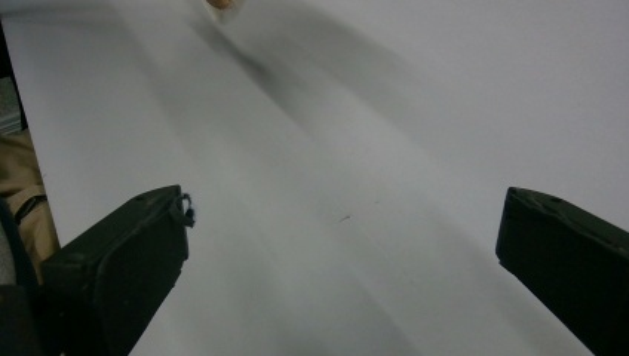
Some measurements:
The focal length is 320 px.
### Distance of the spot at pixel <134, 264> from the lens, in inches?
About 2.5 in.

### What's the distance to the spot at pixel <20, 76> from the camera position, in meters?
About 0.238 m.

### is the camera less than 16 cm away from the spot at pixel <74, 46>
No.

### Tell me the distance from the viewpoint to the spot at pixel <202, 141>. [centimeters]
About 19.4 cm.

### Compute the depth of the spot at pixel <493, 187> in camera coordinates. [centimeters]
About 17.2 cm.

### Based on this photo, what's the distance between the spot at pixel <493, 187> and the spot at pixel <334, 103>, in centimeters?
About 10.7 cm.

